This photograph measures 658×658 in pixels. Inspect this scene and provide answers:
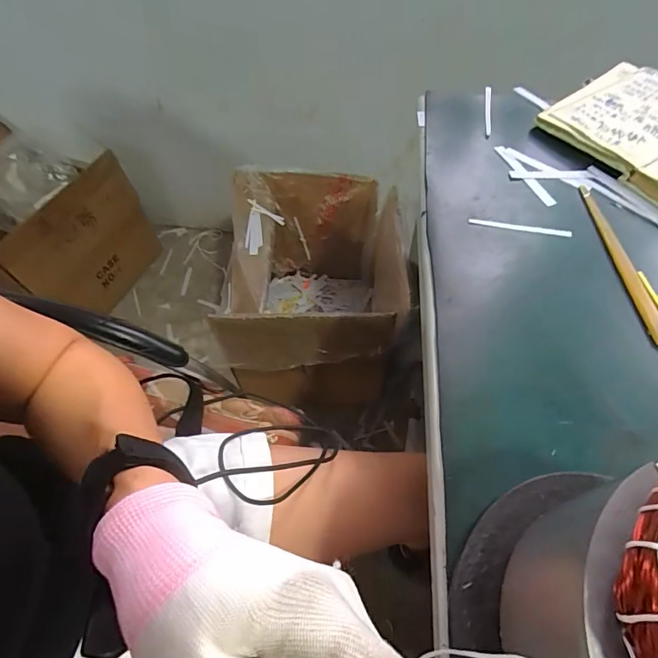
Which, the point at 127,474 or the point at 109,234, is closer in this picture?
the point at 127,474

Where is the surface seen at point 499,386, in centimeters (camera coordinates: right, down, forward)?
(14.6, 4.9, 35.4)

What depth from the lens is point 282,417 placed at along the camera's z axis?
59.9cm

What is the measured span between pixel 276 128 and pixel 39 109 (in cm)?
62.1

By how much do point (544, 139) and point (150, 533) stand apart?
60.7 centimetres

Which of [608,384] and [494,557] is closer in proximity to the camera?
[494,557]

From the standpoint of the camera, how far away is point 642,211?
1.521ft

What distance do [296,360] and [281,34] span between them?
0.611 metres

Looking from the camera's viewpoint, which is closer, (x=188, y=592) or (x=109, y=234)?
(x=188, y=592)

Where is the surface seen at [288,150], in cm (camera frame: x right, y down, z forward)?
(-11.0, -49.8, 123.1)

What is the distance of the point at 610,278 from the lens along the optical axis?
0.413 m

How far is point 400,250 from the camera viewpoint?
826 mm

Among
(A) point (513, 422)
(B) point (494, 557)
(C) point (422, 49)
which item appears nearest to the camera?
(B) point (494, 557)

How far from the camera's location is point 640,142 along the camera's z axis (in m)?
0.493

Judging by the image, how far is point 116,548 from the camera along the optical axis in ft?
0.568

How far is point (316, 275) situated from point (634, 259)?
0.810 m

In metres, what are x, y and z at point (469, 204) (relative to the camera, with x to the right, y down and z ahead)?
(0.158, -0.138, 0.474)

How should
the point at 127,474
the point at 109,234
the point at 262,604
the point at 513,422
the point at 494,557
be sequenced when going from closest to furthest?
the point at 262,604 < the point at 127,474 < the point at 494,557 < the point at 513,422 < the point at 109,234

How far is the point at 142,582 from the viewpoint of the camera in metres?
0.157

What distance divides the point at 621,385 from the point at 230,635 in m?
0.358

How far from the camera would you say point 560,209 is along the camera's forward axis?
0.468m

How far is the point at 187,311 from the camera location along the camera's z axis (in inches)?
50.05

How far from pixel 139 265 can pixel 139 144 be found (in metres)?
0.321
